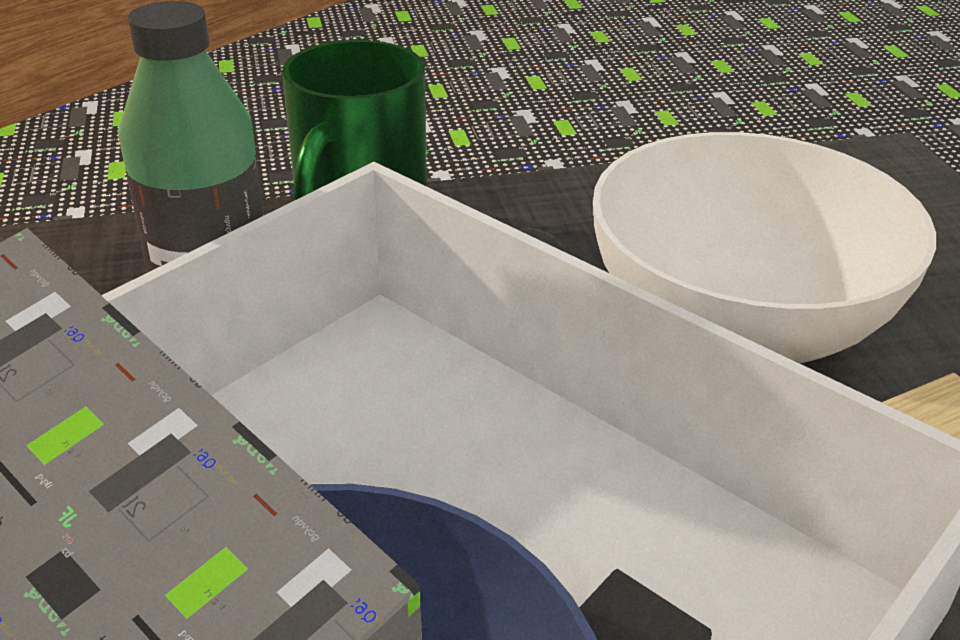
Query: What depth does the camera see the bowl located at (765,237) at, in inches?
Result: 22.3
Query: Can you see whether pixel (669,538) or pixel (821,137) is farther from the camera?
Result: pixel (821,137)
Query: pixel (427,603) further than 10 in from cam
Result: Yes
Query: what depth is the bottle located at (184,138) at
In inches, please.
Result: 17.0
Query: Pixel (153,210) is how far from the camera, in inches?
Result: 17.7
